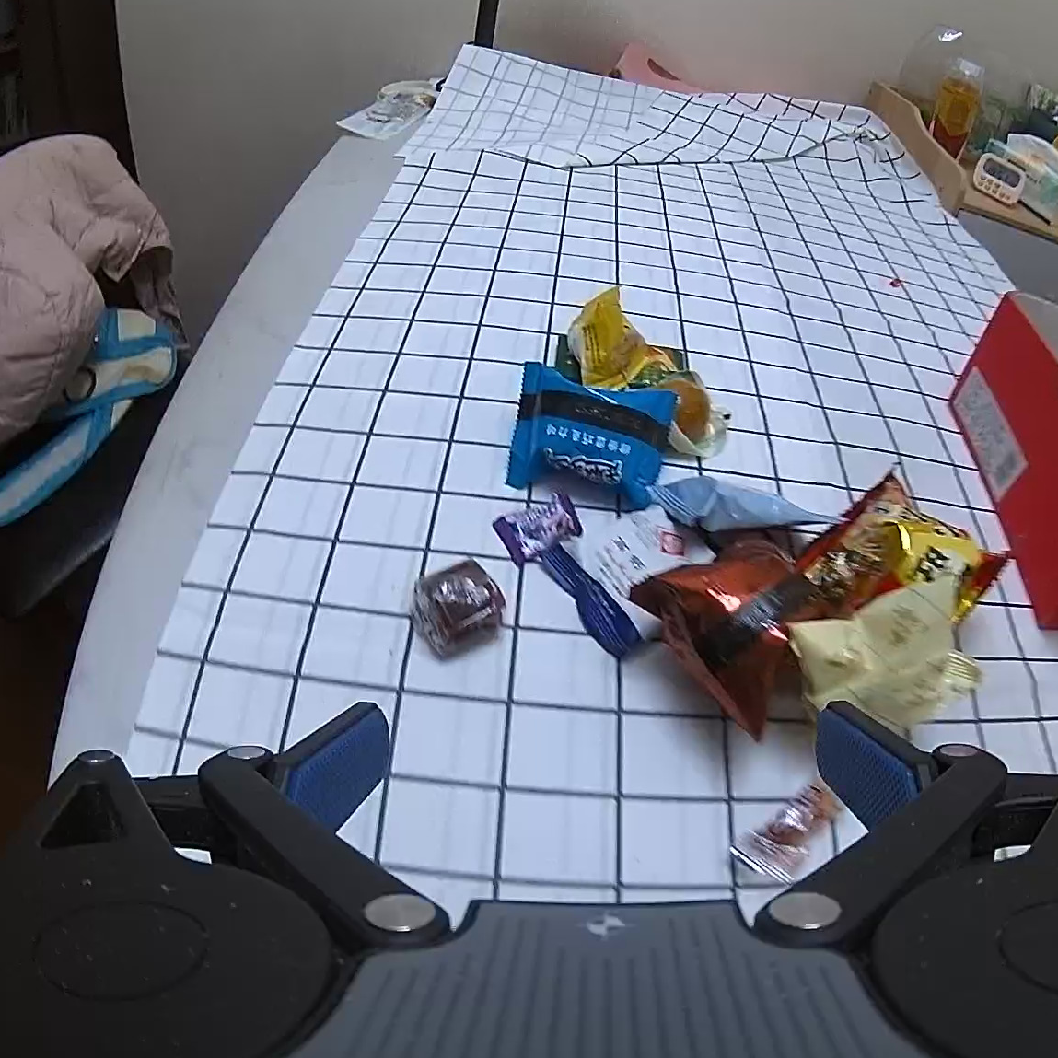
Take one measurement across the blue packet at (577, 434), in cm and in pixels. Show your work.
Physical span ≈ 7.7 cm
Edges: (517, 423), (661, 450)
Apparent span = sqrt((661 - 517)^2 + (450 - 423)^2) = 147 px
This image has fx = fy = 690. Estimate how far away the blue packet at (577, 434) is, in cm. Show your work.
Depth = focal length * physical span / apparent span = 690 * 7.7 / 147 = 36.1 cm
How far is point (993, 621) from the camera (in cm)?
35.3
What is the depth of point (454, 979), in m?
0.050
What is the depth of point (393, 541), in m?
0.328
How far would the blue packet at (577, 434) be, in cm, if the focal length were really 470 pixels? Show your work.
Depth = focal length * physical span / apparent span = 470 * 7.7 / 147 = 24.6 cm
